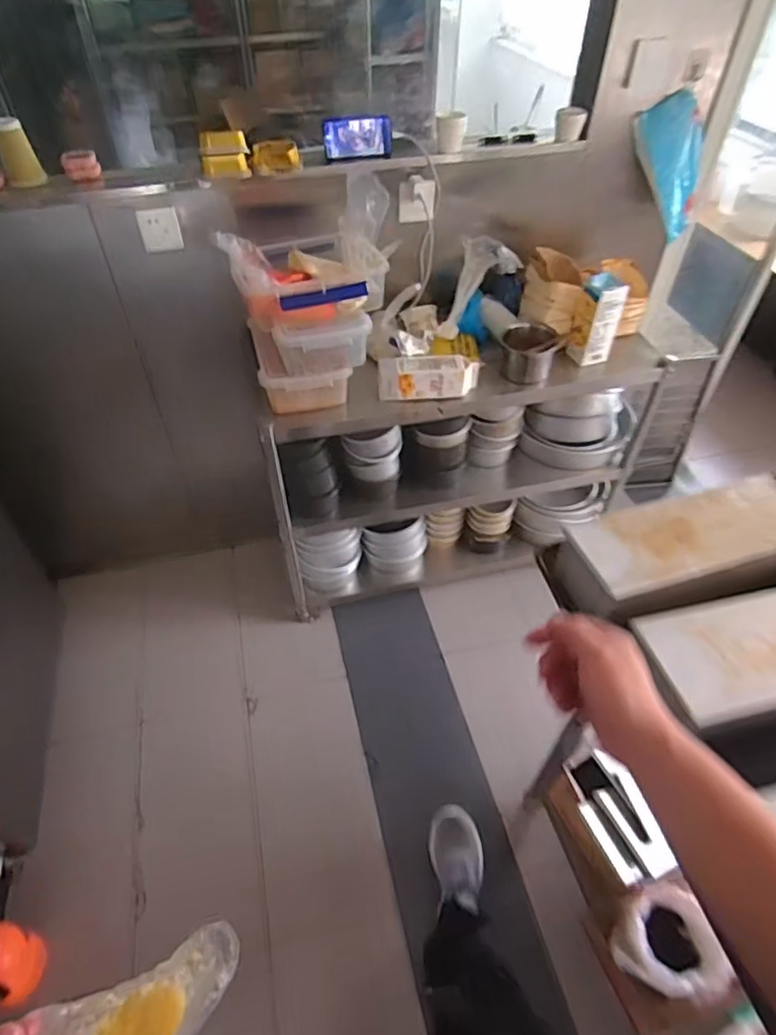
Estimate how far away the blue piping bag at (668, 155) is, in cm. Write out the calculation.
Opposite edges: (650, 106), (684, 231)
Physical size ≈ 32.0 cm
Apparent size = √((684 − 650)² + (231 − 106)²) = 130 px
Focal length ≈ 580 px
Depth = focal length × physical size / apparent size = 580 × 32.0 / 130 = 142.8 cm
